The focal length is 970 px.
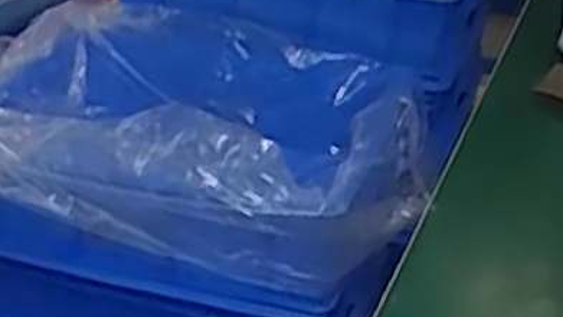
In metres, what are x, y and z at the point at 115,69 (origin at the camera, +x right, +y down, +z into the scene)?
(-0.187, -0.100, 1.098)

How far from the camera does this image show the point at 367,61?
102.7 centimetres

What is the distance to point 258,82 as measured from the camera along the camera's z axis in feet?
3.46

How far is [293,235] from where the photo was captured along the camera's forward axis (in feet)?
2.64

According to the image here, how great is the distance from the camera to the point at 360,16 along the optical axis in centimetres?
100.7

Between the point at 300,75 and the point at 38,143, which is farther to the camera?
the point at 300,75

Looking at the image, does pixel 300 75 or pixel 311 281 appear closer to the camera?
pixel 311 281

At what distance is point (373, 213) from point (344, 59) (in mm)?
253

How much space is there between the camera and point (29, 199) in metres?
0.83

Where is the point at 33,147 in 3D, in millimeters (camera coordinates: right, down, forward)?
(-216, -9, 850)

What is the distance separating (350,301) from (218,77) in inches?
11.43

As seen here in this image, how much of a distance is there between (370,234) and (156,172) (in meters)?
0.19

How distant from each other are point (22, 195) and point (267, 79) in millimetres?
324

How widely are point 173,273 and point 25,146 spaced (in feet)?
0.56

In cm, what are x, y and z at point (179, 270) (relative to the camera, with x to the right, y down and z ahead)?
(-8.9, 9.7, 85.3)

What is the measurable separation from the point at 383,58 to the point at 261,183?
296 mm

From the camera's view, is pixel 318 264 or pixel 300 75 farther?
pixel 300 75

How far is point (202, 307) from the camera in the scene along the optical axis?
2.860 feet

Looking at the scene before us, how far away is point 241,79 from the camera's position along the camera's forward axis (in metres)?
1.06

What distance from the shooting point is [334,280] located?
32.51 inches

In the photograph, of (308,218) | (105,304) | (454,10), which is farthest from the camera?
(454,10)

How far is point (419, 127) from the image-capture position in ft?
3.16

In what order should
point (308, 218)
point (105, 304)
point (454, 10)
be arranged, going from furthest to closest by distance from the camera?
point (454, 10) > point (105, 304) > point (308, 218)
